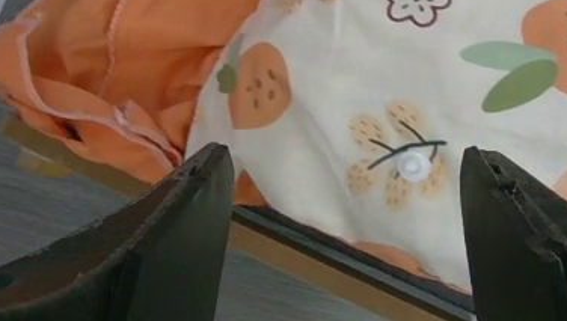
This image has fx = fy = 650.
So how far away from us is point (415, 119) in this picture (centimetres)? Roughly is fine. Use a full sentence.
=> Point (415, 119) sits 22 cm from the camera.
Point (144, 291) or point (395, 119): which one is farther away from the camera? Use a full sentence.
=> Of point (144, 291) and point (395, 119), the one sitting further away is point (395, 119).
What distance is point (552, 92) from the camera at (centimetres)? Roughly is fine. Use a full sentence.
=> Judging by eye, point (552, 92) is 21 cm from the camera.
